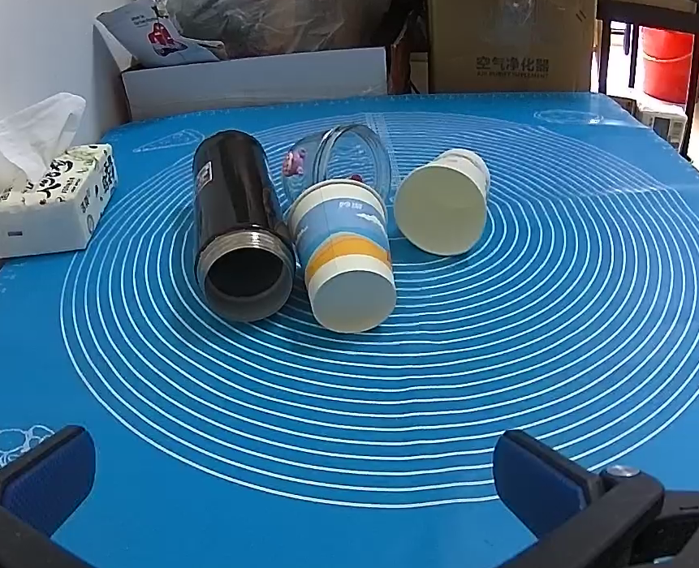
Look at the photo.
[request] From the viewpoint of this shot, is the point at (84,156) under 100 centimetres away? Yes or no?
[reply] Yes.
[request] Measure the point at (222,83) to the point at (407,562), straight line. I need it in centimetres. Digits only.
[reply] 68.6
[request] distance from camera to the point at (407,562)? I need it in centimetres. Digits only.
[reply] 24.8
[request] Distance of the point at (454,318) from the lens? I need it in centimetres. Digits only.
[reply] 39.0
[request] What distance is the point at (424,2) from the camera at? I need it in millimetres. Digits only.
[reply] 843
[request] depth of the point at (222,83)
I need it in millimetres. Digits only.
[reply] 773
